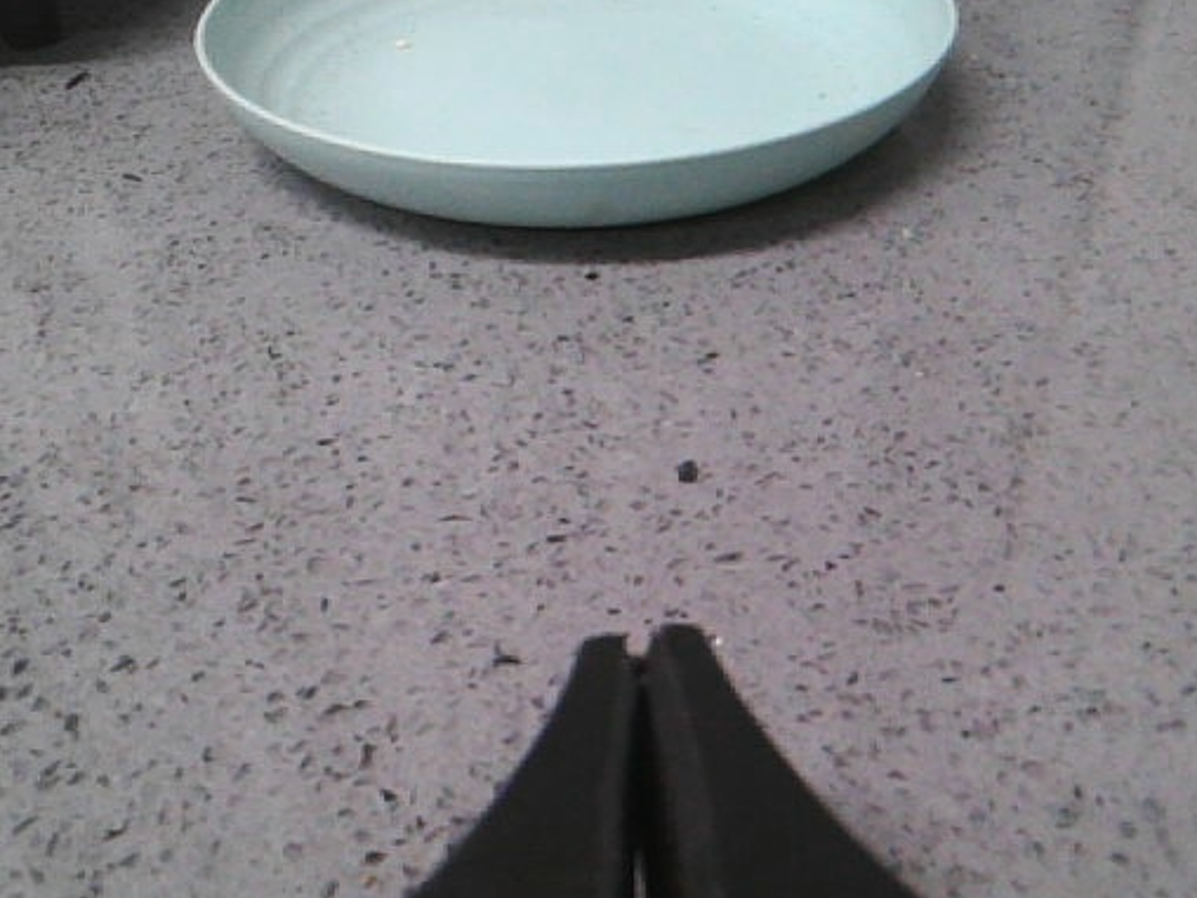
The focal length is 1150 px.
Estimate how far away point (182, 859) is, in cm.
14.4
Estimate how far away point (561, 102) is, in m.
0.314
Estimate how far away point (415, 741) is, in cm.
15.7
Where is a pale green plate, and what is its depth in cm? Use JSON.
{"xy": [543, 62], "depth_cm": 33.7}
